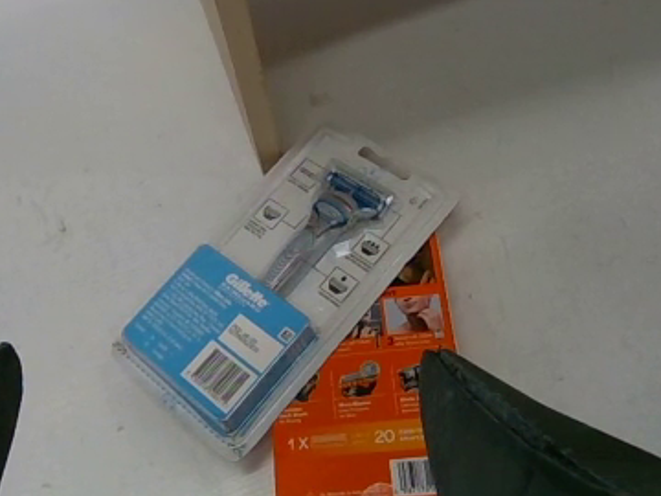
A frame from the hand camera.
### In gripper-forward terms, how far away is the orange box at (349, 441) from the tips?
It's 84 mm.

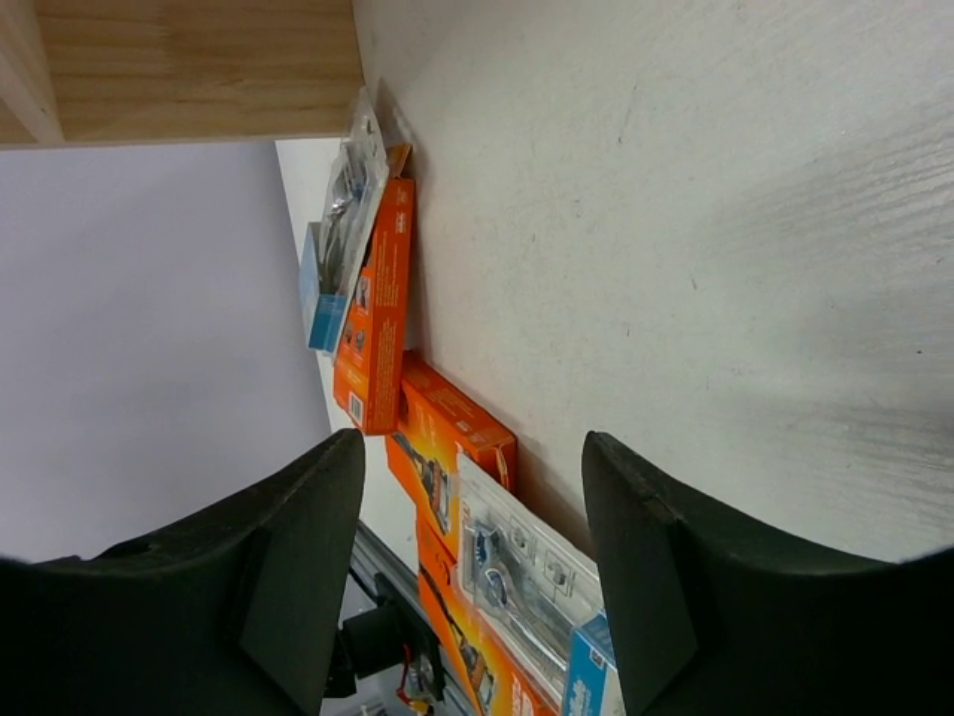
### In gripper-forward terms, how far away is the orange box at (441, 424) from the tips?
It's 114 mm.

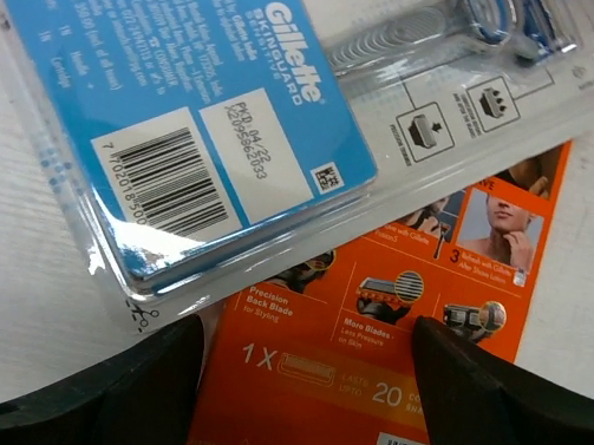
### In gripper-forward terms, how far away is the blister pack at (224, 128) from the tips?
It's 18 mm.

